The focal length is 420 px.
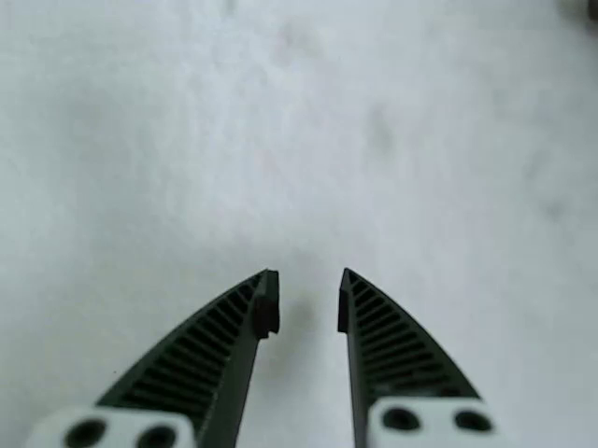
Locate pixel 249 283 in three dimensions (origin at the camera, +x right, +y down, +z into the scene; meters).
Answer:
(-0.014, 0.018, 0.123)

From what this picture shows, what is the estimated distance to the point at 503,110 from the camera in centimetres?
14.0

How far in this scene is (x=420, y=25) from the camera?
0.149 metres

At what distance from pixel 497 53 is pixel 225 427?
14.0 cm

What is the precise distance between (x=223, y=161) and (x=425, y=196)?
0.237ft

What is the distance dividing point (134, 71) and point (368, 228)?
0.358ft

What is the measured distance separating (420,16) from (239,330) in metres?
0.123

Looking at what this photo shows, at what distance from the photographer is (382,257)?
0.140 m

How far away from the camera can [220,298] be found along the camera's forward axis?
113mm

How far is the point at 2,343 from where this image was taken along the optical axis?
0.522 feet

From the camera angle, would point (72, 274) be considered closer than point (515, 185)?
No

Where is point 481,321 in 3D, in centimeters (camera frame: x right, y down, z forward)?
(5.7, 3.1, 13.3)

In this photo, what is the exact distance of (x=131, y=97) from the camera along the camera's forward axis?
16.4 cm

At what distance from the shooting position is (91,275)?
15.7 cm

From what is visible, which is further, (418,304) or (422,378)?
(418,304)

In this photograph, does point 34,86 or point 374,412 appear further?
point 34,86

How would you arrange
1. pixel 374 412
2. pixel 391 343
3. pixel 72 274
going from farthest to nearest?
pixel 72 274 → pixel 391 343 → pixel 374 412

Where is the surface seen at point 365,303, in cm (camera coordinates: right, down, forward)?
(1.8, 2.1, 11.2)

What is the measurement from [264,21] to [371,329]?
0.392ft

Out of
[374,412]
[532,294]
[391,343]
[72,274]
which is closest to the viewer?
[374,412]

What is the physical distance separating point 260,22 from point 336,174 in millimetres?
66

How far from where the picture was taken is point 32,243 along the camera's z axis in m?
0.163

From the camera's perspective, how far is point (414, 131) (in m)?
0.144
